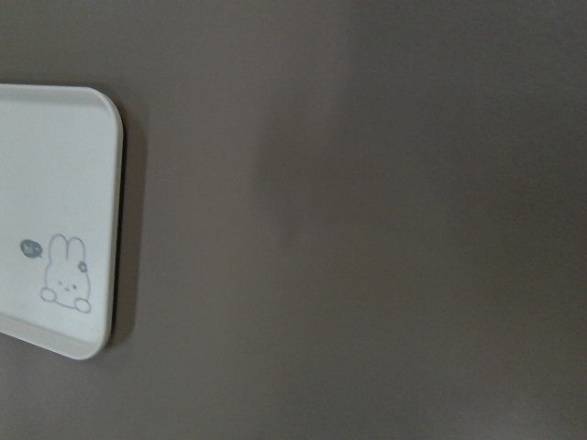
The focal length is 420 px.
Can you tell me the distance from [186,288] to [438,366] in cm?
18.3

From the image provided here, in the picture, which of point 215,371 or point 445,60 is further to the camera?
point 215,371

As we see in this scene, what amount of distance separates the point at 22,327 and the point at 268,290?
0.836ft

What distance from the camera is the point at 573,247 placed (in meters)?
0.22

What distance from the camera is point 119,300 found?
1.128 ft

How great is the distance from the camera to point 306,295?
0.924ft

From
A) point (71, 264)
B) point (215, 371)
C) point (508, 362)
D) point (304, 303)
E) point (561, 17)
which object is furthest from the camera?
point (71, 264)

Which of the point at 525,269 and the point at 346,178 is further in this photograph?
the point at 346,178

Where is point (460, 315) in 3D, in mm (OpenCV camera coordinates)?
(97, 56, 246)

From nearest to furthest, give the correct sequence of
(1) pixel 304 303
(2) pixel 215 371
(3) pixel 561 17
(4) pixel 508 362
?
(3) pixel 561 17
(4) pixel 508 362
(1) pixel 304 303
(2) pixel 215 371

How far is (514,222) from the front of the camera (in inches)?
9.11

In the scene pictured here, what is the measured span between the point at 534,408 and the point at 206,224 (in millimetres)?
233

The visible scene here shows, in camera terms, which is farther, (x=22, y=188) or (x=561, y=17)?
(x=22, y=188)

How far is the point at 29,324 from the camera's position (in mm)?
385

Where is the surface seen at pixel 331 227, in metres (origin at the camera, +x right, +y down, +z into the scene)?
(0.024, 0.006, 0.271)

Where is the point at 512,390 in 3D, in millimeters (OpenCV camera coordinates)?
(123, 97, 239)

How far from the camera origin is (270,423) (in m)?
0.30

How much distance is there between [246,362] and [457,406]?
0.14m

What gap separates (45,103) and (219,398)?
0.28 m

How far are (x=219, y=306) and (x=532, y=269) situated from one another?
0.665ft

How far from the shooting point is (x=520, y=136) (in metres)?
0.23

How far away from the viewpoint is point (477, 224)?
239 mm

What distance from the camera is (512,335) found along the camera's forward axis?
0.24 meters
